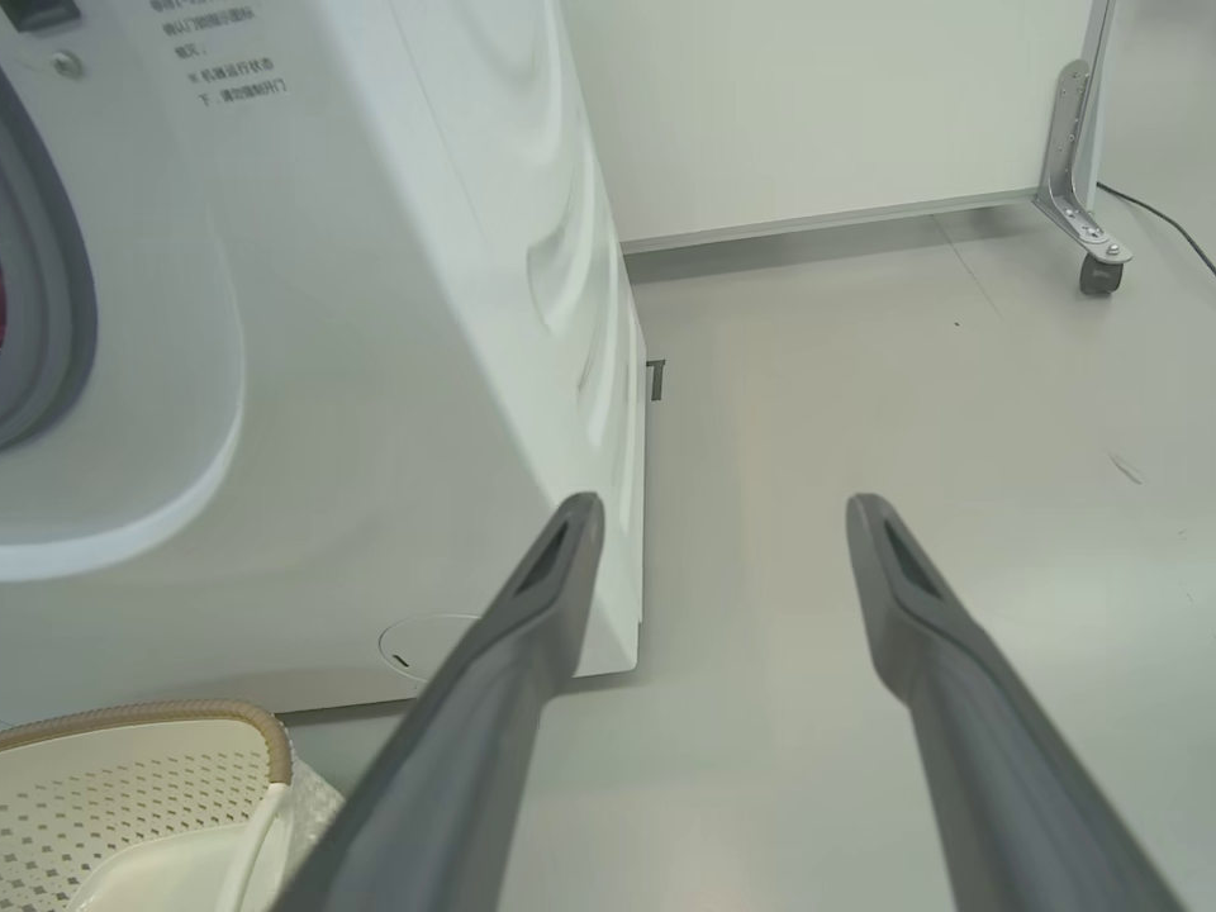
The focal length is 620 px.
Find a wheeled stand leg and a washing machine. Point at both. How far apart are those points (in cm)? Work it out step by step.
Wheeled stand leg: pixel (1058, 200), depth ≈ 80.3 cm
Washing machine: pixel (270, 343), depth ≈ 24.7 cm
Difference in the image plane ≈ 73.3 cm
Depth difference = 80.3 − 24.7 = 55.6 cm
Straight-line distance = √(difference in the image plane² + depth difference²) = √(73.3² + 55.6²) = 92.0 cm
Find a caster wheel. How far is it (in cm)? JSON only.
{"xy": [1102, 274], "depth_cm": 72.5}
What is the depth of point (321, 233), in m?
0.218
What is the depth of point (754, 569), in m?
0.545
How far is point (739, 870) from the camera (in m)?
0.384
